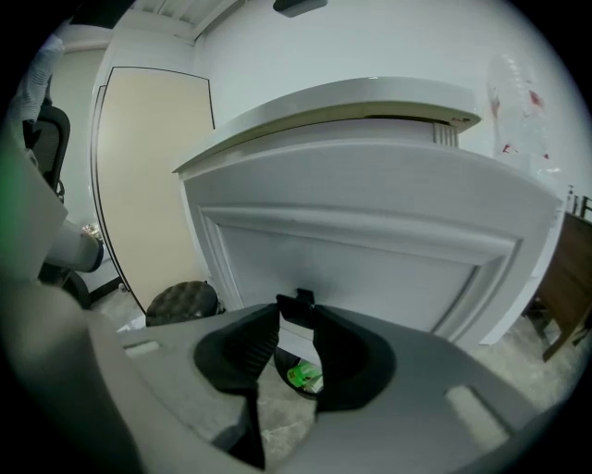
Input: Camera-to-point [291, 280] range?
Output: 11.1 centimeters
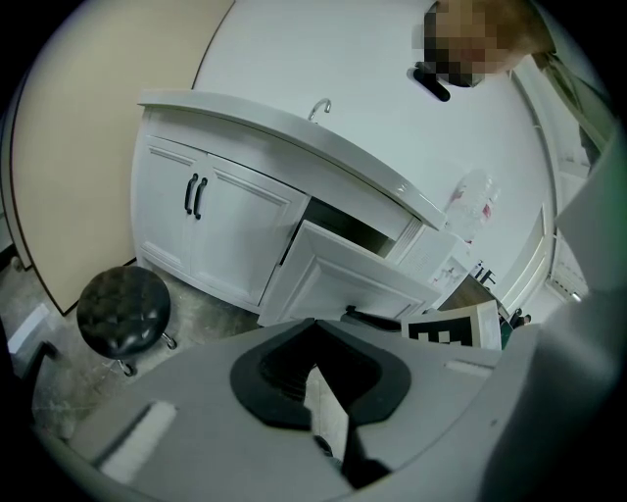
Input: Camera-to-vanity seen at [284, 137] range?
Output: 27.1 centimeters
